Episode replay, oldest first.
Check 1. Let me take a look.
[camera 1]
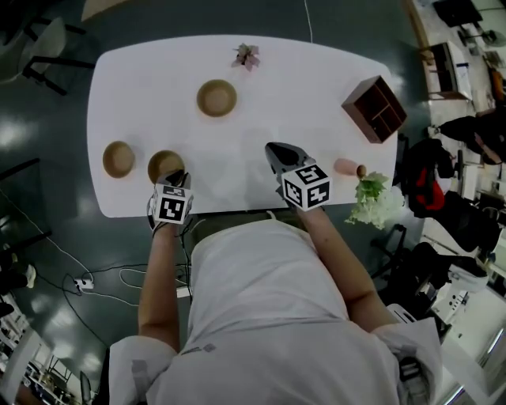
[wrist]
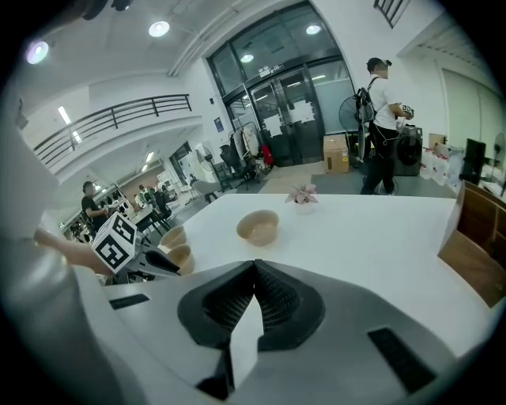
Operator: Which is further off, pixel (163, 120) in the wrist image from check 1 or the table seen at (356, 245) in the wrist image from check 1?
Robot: pixel (163, 120) in the wrist image from check 1
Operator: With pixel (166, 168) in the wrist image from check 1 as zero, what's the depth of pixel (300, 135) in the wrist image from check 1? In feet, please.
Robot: about -6ft
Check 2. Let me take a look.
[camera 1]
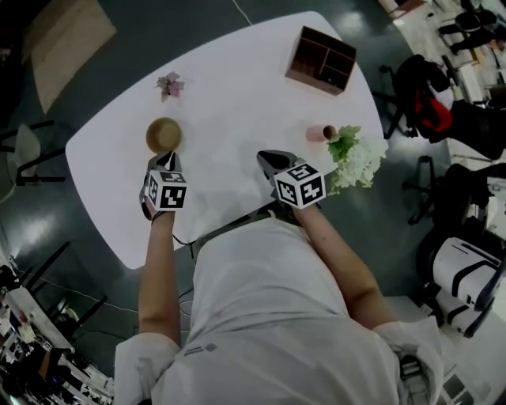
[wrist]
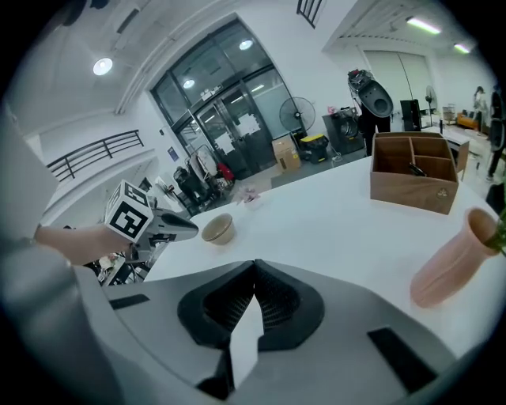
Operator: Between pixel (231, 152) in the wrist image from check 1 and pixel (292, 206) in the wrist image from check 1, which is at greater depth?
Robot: pixel (231, 152) in the wrist image from check 1
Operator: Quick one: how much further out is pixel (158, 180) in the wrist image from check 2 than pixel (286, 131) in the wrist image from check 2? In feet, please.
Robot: about 2ft
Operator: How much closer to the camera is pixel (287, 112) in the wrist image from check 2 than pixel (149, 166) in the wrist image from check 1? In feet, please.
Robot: 5ft
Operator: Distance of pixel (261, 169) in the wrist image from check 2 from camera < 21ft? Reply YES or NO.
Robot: YES
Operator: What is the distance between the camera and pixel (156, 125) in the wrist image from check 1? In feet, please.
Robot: about 8ft
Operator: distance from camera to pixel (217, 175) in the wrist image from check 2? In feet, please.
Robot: about 11ft
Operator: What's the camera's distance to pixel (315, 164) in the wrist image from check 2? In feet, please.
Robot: about 7ft
